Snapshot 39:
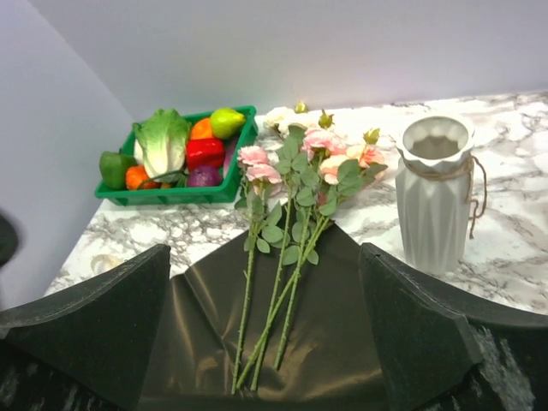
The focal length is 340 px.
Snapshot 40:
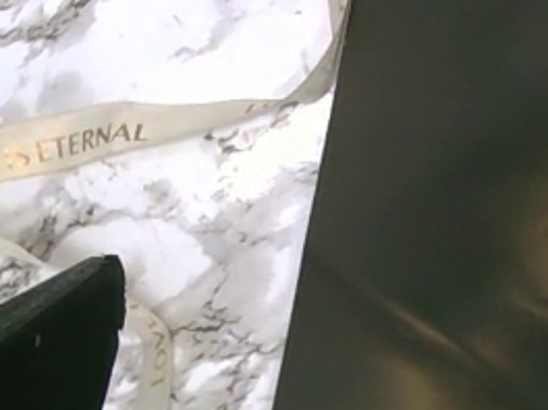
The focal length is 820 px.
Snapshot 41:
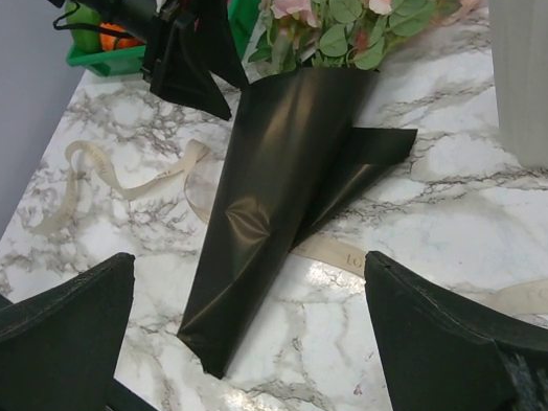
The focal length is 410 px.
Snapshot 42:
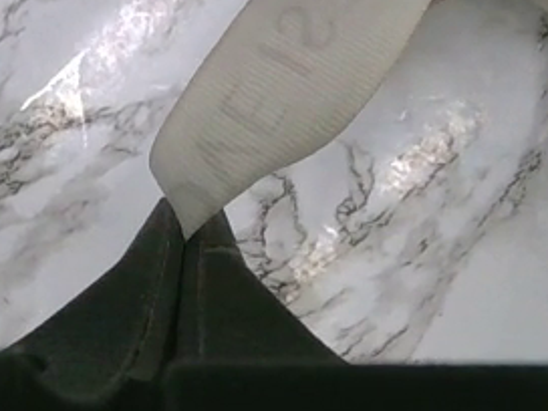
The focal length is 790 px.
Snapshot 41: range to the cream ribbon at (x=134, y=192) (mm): 584
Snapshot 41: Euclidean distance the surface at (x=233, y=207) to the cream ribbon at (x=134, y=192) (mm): 245
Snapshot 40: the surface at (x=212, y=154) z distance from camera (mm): 362
